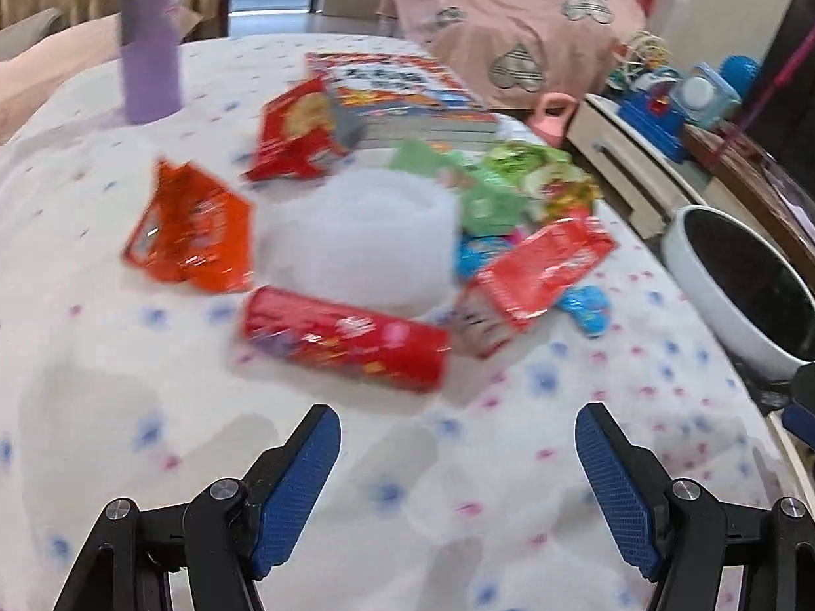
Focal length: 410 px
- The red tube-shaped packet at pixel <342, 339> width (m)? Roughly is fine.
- 0.03 m.
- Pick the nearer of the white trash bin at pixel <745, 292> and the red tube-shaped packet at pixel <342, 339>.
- The red tube-shaped packet.
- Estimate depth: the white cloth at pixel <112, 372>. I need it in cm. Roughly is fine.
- 14 cm.
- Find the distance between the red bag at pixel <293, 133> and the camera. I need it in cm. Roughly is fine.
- 24 cm.
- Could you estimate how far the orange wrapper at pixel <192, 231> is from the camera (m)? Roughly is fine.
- 0.18 m.
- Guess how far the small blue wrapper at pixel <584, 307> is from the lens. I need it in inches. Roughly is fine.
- 9 in.
